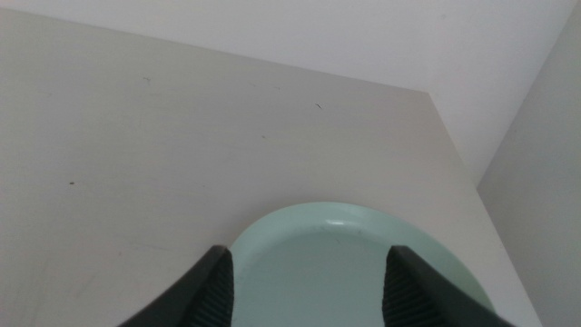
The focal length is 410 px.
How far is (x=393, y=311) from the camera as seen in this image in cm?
10.9

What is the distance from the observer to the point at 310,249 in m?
0.316

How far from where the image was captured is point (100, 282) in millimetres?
266

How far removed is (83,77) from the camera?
0.473 metres

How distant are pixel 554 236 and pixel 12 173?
592 millimetres

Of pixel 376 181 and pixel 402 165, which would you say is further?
pixel 402 165

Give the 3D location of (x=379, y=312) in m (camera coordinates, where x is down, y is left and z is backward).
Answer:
(0.102, -0.060, -0.280)

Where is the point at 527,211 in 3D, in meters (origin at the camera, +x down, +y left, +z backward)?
(0.068, -0.333, -0.579)

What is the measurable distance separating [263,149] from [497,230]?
1.422ft

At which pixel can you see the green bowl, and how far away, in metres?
(336,245), 0.324 metres

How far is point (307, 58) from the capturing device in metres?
0.613

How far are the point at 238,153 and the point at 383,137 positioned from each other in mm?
185

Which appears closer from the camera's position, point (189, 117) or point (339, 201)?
point (339, 201)

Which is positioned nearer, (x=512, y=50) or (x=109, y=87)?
(x=109, y=87)

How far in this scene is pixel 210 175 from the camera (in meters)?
0.374

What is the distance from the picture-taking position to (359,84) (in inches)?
24.05

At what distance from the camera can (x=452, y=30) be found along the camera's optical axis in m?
0.579

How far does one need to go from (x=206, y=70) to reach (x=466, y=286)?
1.332 feet
